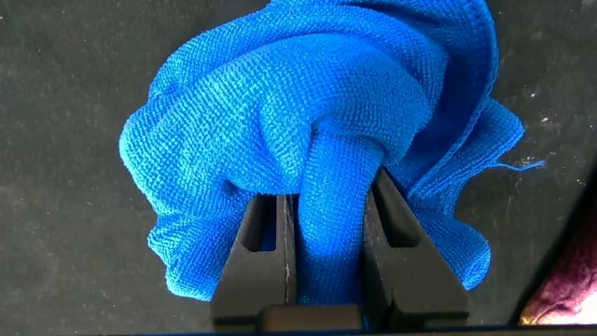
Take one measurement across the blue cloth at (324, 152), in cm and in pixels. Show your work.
Real size: about 12.3 cm
Opposite edges: (119, 152), (506, 152)
Apparent size = 506 - 119 = 387 px
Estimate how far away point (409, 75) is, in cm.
8.6
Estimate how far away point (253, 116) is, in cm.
8.0
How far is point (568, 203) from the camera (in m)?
0.13
